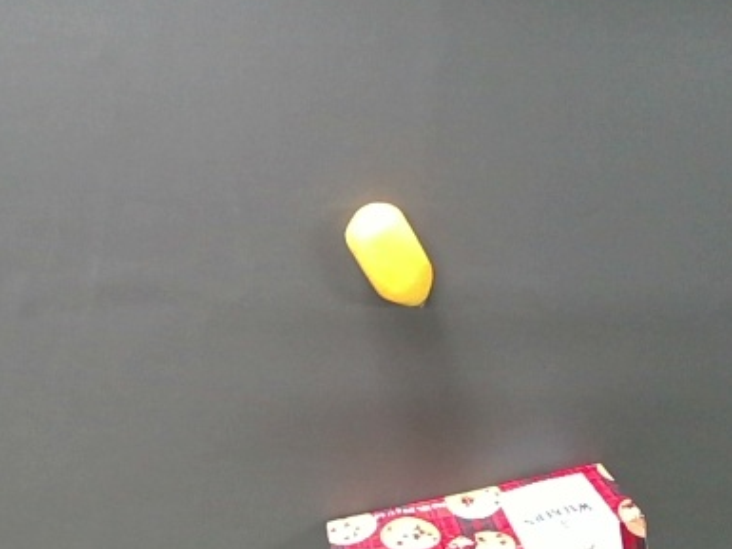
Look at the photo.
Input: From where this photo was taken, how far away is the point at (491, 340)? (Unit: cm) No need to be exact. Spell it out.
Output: sixty-one centimetres
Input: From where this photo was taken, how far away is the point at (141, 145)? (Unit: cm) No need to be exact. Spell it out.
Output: fifty-five centimetres
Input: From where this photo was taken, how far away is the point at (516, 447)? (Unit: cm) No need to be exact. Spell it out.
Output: sixty-three centimetres
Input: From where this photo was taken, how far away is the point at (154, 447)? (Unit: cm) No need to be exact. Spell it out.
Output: fifty-nine centimetres
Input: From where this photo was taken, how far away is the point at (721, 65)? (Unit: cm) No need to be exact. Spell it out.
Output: fifty-nine centimetres
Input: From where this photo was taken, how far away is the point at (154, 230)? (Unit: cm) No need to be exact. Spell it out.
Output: fifty-six centimetres
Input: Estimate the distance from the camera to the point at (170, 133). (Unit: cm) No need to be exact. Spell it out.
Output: fifty-five centimetres
